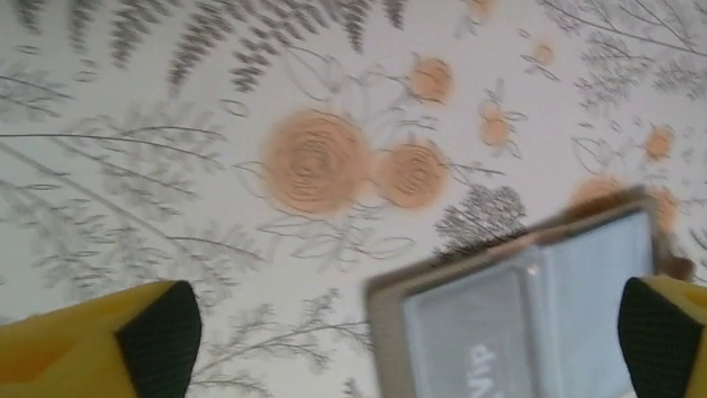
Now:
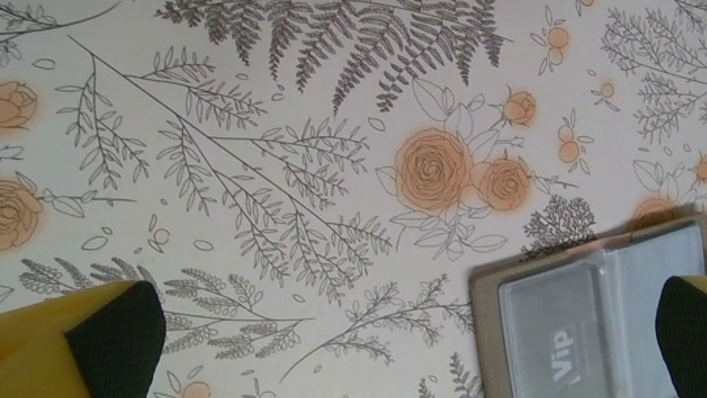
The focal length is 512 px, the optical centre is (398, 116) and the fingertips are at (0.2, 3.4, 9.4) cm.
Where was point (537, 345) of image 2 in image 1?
[451, 363]
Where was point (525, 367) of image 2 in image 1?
[436, 389]
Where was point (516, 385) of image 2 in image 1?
out of view
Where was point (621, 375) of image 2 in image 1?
[551, 386]
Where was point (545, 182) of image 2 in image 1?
[463, 170]
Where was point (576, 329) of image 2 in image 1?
[499, 341]
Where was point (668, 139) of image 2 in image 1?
[616, 111]
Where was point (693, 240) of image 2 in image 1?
[639, 229]
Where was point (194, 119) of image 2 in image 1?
out of view
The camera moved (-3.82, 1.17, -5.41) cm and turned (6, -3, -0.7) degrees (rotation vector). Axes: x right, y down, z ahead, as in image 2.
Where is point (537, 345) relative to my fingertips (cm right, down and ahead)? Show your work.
Same point in image 1: (451, 363)
Lens distortion: small
With the camera's turn undone = (451, 363) rotated by (-6, 3, 0.7) degrees = (479, 436)
Disparity in y = 436 - 345 = 91 px
Pixels from centre = 436 - 116 = 320 px
Depth = (focal length * move down - pixels from centre * move ahead) / disparity = (512 * 1.17 - 320 * (-5.41)) / 91 = (599.04 - (-1731.2)) / 91 = 2330.24 / 91 = 25.6 cm
Right of the camera ~ 7.0 cm
Down from the camera ~ 11.6 cm
Offset = (right, down, depth) - fingertips = (7.0, 11.6, 25.6) - (0.2, 3.4, 9.4) = (6.8, 8.2, 16.2) cm
Would the fingertips close on that exact spot? no
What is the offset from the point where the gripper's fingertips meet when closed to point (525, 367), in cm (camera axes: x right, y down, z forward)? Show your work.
Same point in image 1: (436, 389)
Lens distortion: small
With the camera's turn undone = (436, 389) rotated by (-6, 3, 0.7) degrees = (463, 465)
Disparity in y = 465 - 367 = 98 px
Pixels from centre = 465 - 116 = 349 px
Depth = (focal length * move down - pixels from centre * move ahead) / disparity = (512 * 1.17 - 349 * (-5.41)) / 98 = (599.04 - (-1888.09)) / 98 = 2487.13 / 98 = 25.4 cm
Right of the camera ~ 6.4 cm
Down from the camera ~ 12.6 cm
Offset = (right, down, depth) - fingertips = (6.4, 12.6, 25.4) - (0.2, 3.4, 9.4) = (6.2, 9.2, 16.0) cm
Would the fingertips close on that exact spot? no
